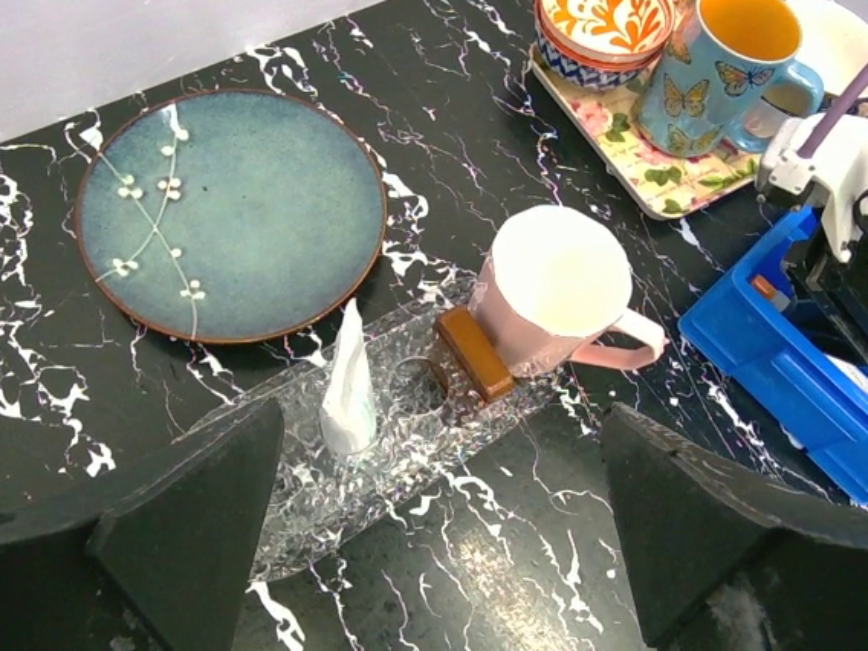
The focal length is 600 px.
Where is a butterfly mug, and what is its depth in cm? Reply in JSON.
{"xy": [719, 68], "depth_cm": 44.0}
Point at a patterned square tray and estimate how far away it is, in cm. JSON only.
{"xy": [642, 167], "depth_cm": 52.5}
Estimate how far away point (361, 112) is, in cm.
50.5
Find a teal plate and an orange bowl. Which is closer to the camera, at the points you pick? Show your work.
Teal plate: at (229, 213), depth ≈ 43.9 cm
Orange bowl: at (604, 14), depth ≈ 53.9 cm
Comparison: 43.9 < 53.9
Closer to the camera: teal plate
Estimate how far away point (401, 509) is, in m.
0.388
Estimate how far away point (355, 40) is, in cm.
53.4
